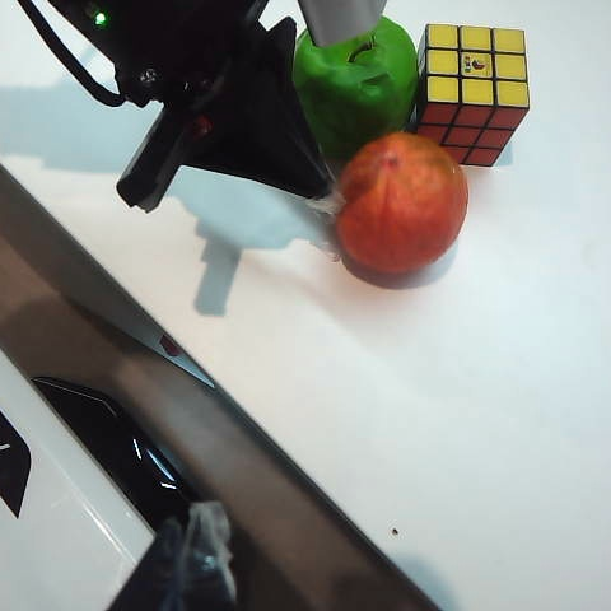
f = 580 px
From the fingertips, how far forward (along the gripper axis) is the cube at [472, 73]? 289 mm
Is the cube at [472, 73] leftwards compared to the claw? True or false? false
